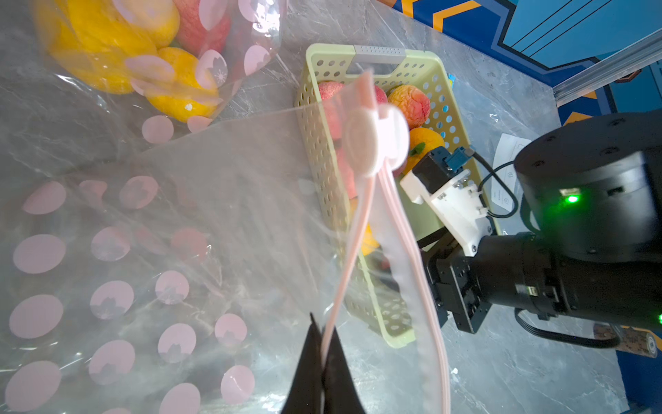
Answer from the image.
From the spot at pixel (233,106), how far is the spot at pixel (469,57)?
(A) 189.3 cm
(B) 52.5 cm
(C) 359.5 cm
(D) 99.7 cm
(B) 52.5 cm
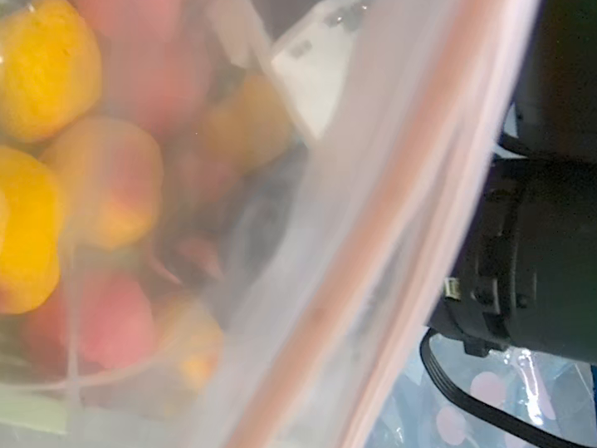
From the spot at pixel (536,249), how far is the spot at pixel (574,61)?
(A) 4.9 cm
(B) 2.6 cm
(A) 4.9 cm
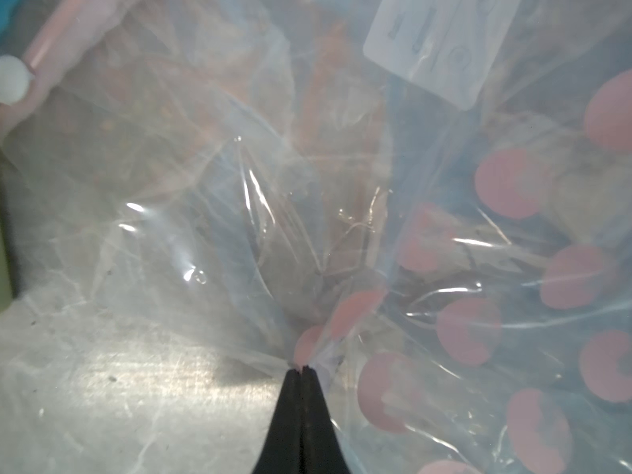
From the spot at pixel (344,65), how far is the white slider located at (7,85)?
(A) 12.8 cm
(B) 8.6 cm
(A) 12.8 cm
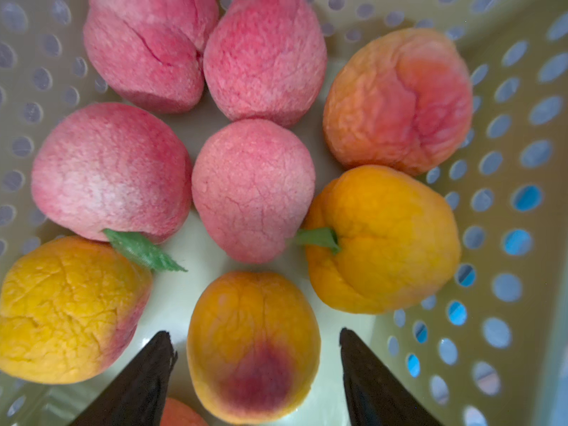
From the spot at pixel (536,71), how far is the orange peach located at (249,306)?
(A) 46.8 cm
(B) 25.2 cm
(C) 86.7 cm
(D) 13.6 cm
(D) 13.6 cm
